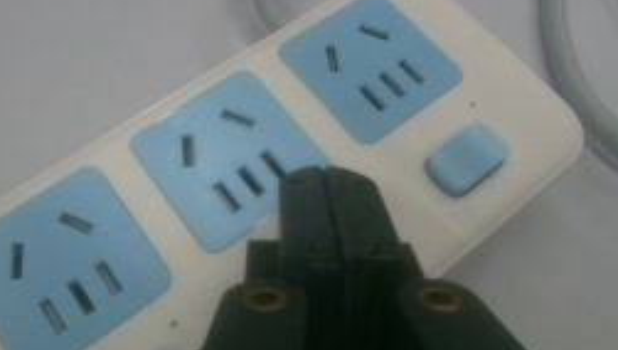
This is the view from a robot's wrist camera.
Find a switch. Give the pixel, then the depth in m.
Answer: (464, 161), 0.122 m
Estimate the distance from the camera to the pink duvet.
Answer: can't see any pink duvet
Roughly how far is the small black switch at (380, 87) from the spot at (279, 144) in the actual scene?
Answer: not found
